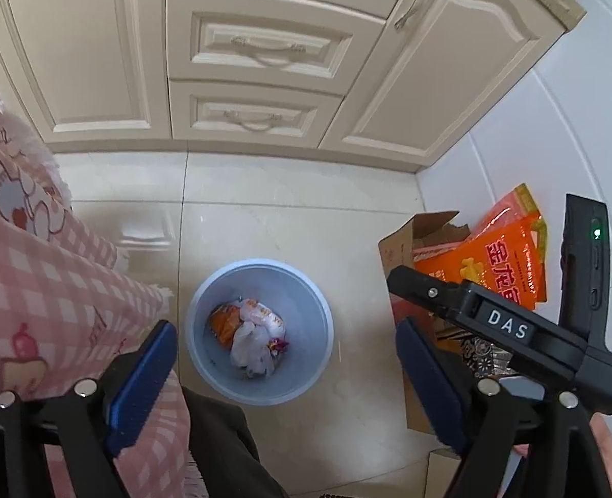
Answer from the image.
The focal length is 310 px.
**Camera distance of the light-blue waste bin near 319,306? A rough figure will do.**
550 mm

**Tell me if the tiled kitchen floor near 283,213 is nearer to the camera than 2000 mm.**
Yes

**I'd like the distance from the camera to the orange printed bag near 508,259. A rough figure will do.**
628 mm

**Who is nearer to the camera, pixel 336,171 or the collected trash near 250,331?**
The collected trash near 250,331

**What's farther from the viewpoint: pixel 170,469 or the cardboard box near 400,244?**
The cardboard box near 400,244

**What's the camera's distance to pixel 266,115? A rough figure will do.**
720 mm

